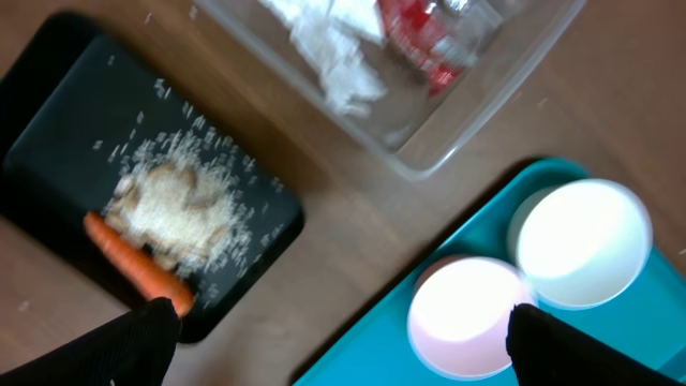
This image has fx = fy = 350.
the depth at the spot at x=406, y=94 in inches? 13 inches
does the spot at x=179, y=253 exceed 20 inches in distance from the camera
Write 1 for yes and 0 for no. 0
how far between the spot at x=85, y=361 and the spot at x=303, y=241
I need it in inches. 11 inches
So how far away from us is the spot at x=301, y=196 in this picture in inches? 14 inches
